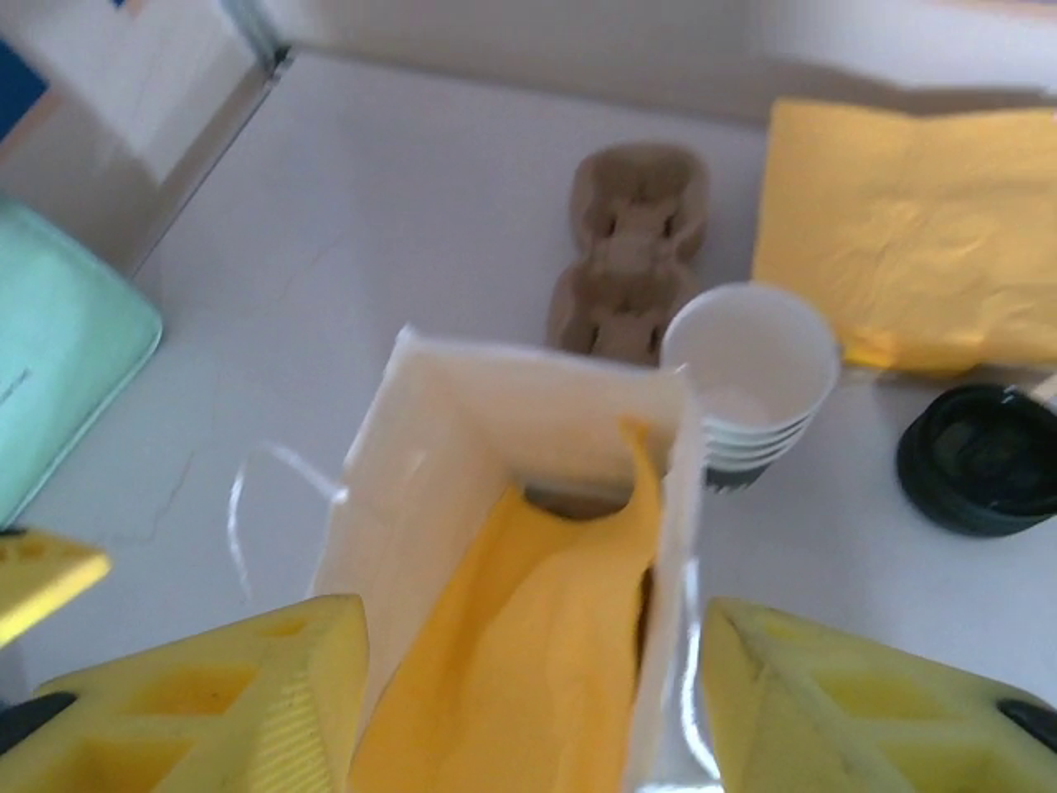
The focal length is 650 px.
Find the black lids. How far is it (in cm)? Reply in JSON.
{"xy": [975, 465], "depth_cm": 40.2}
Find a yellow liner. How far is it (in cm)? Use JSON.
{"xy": [512, 645], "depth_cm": 31.0}
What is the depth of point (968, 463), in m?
0.403
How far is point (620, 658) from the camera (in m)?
0.247
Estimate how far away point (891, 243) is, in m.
0.470
